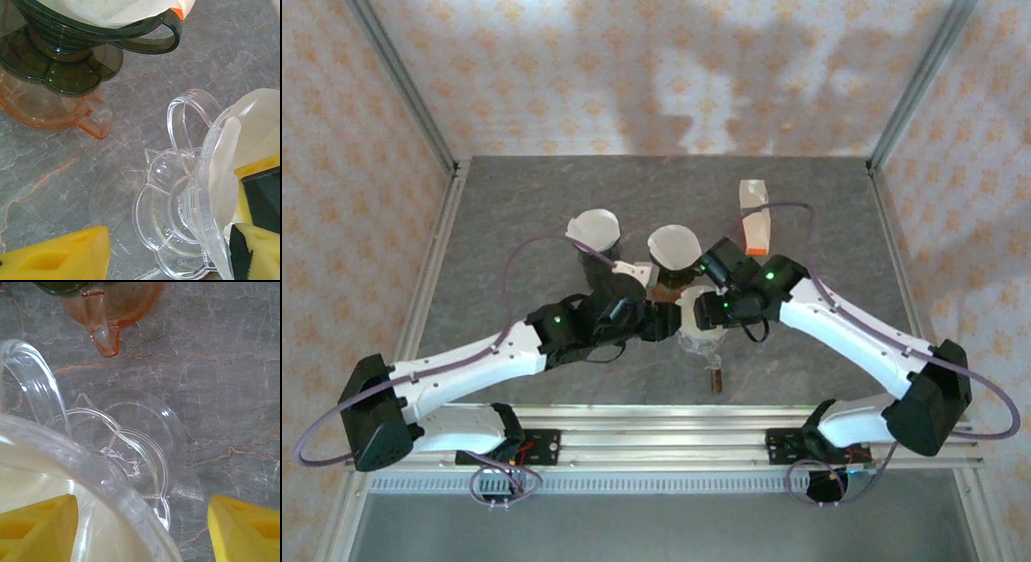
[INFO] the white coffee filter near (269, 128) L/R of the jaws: Right.
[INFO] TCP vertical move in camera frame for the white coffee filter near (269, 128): Up.
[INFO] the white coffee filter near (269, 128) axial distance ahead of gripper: 5.0 centimetres.
